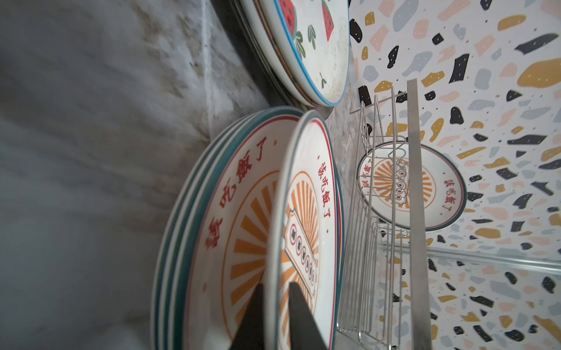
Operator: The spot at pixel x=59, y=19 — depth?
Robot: 0.069 metres or so.
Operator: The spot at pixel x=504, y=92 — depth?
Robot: 0.426 metres or so.
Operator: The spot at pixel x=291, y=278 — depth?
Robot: 0.127 metres or so.
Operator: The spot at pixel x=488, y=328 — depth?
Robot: 0.644 metres or so.
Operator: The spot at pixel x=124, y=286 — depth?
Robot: 0.084 metres or so.
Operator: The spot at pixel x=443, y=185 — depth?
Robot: 0.357 metres or so.
